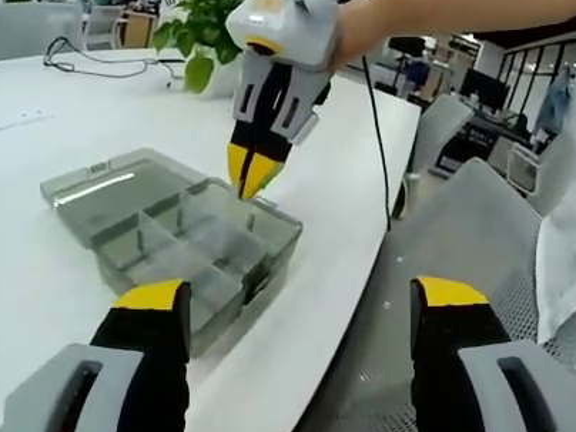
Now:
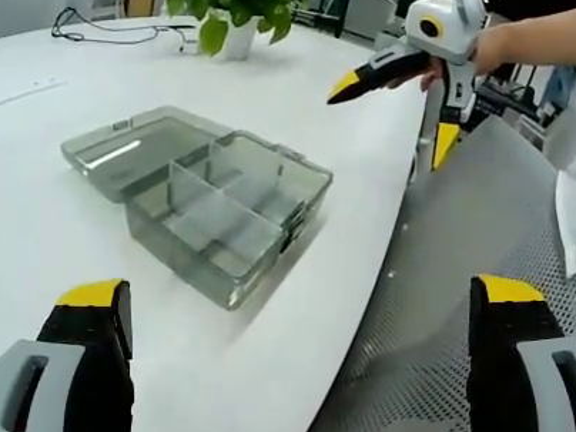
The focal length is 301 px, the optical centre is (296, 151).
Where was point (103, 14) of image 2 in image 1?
[98, 42]
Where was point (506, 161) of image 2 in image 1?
[486, 208]
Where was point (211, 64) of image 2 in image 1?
[197, 102]
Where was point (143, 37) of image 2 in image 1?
[132, 71]
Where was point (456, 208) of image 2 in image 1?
[432, 257]
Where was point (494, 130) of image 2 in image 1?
[476, 173]
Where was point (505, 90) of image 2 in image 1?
[498, 119]
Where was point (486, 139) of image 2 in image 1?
[468, 182]
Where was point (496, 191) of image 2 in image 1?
[473, 241]
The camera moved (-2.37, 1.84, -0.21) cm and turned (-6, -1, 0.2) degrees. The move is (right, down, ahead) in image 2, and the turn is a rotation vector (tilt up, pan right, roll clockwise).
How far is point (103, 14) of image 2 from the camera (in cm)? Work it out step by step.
Same point in image 1: (98, 42)
Lens distortion: too large to triangulate
Estimated depth ≈ 226.0 cm
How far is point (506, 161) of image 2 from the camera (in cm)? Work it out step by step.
Same point in image 1: (486, 208)
Lens distortion: too large to triangulate
Estimated depth ≈ 25.5 cm
